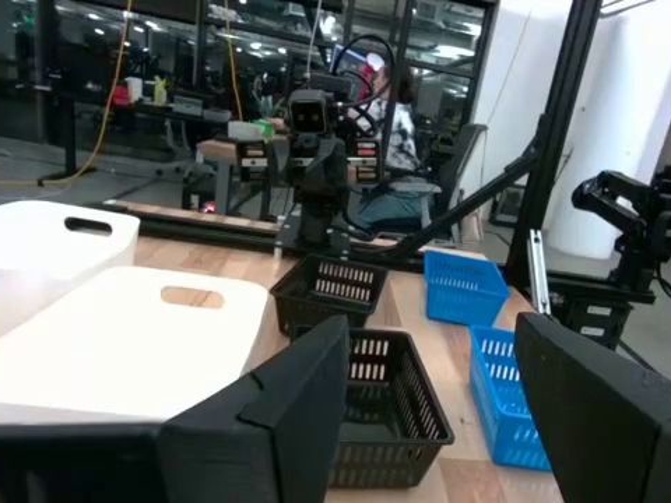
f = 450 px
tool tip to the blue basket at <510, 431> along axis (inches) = 7.2
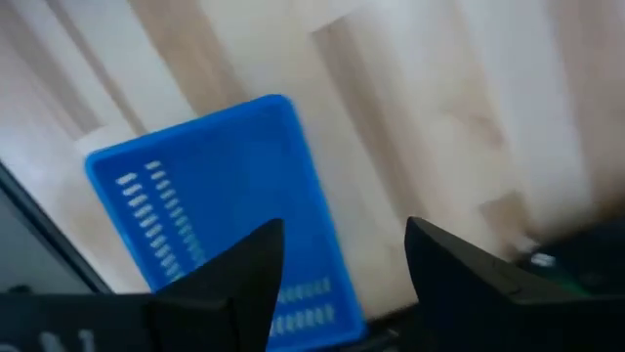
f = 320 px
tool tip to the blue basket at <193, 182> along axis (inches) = 4.1
